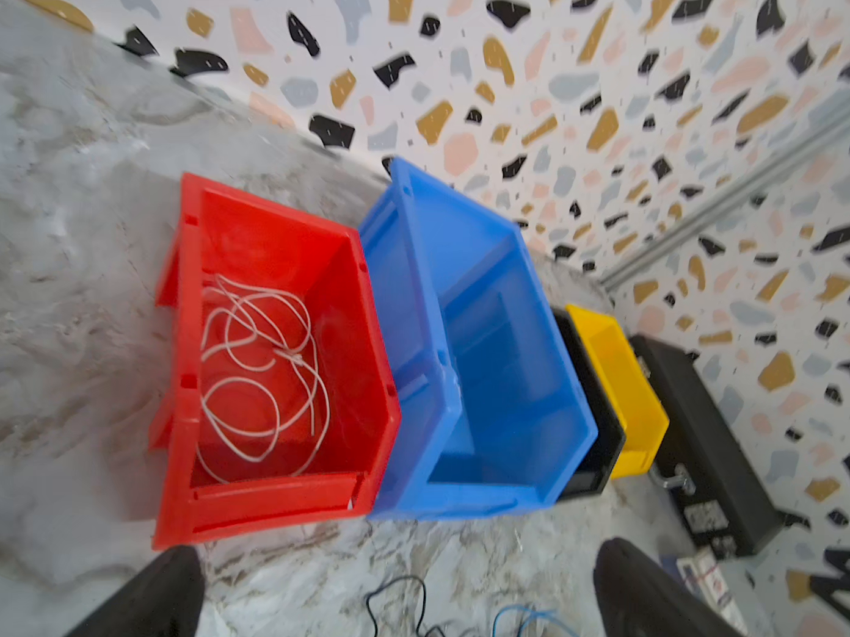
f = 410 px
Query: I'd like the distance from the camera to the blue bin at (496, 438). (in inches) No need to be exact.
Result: ~14 inches
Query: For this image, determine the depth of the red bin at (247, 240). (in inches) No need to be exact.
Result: ~11 inches
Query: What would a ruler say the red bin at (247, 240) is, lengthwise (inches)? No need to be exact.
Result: ~7 inches
